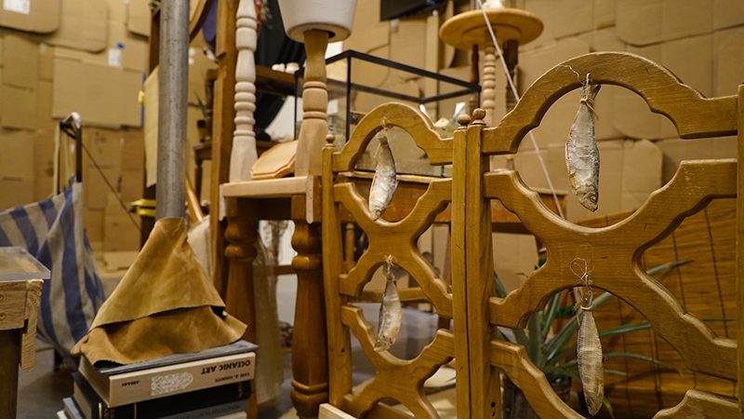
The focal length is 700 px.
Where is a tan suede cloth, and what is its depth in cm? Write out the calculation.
Location: (160, 305)
Edge pixels: (93, 363), (203, 270)
Size in pixels = √((203 - 93)² + (363 - 270)²) = 144 px
Actual size ≈ 33.0 cm
Depth = focal length · actual size / size in pixels = 700 · 33.0 / 144 = 160.4 cm
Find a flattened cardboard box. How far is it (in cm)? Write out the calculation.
Location: (97, 93)
Edge pixels: (54, 81), (139, 106)
Size in pixels = √((139 - 54)² + (106 - 81)²) = 89 px
Actual size ≈ 54.3 cm
Depth = focal length · actual size / size in pixels = 700 · 54.3 / 89 = 427.1 cm
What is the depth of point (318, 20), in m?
1.622
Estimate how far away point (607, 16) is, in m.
2.986
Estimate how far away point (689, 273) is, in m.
1.999
